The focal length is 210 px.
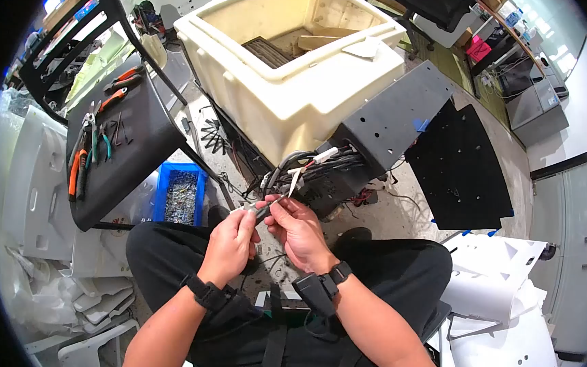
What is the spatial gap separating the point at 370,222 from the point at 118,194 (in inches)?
34.24

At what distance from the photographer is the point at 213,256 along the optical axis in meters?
0.257

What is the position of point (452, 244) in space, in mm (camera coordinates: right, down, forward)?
(747, 279, 756)

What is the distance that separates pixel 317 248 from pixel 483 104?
6.327 ft

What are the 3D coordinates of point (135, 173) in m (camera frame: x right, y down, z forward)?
(-0.351, -0.027, 0.372)

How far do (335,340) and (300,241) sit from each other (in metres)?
0.200

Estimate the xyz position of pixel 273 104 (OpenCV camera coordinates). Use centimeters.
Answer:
(-2.5, -9.7, 24.6)

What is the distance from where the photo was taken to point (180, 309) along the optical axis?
20.9cm

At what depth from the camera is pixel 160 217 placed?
2.350ft

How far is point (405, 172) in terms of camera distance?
0.885 meters

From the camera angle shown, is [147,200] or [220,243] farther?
[147,200]

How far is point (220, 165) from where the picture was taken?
2.734 ft

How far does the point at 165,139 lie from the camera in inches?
15.23

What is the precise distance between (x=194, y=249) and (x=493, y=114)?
91.06 inches

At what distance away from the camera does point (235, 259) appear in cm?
26.1

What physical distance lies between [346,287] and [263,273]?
0.543 m

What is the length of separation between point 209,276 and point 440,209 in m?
0.597

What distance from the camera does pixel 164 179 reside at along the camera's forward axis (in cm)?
74.1

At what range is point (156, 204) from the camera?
697mm

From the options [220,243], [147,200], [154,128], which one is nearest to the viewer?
[220,243]

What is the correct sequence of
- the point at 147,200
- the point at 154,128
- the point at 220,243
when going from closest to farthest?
the point at 220,243 → the point at 154,128 → the point at 147,200

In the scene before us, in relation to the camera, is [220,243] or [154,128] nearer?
[220,243]

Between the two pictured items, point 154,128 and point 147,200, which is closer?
point 154,128
